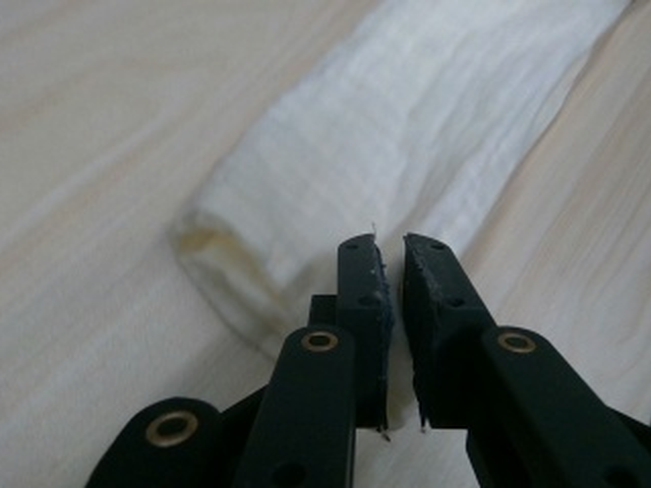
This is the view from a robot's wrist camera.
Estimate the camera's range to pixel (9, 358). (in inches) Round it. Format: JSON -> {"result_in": 5}
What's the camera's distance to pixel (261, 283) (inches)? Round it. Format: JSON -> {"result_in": 5}
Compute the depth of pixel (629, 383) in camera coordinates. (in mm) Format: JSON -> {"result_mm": 127}
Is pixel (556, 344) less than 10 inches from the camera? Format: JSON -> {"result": true}
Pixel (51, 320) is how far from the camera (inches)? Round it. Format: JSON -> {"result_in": 5}
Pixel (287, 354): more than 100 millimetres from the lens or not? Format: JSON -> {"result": false}
